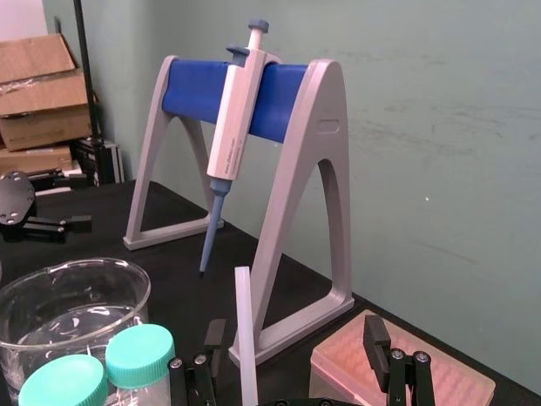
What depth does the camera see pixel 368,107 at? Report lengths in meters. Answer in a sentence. From the viewpoint of this photo, pixel 368,107 is 0.68 m away.
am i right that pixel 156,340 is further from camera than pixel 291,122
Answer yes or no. No
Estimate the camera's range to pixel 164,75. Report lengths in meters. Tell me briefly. The depth at pixel 164,75 is 0.47 m.
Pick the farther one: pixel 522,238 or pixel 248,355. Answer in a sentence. Between pixel 522,238 and pixel 248,355, the one lying at greater depth is pixel 522,238.
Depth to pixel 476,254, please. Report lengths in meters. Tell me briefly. The depth of pixel 476,254 is 0.58 m.
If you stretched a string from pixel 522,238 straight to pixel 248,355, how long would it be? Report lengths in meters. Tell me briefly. The distance separating pixel 522,238 and pixel 248,355 is roughly 0.55 m.
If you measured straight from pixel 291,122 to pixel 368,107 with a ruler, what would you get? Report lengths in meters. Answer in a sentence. The direct distance between pixel 291,122 and pixel 368,107 works out to 0.45 m.
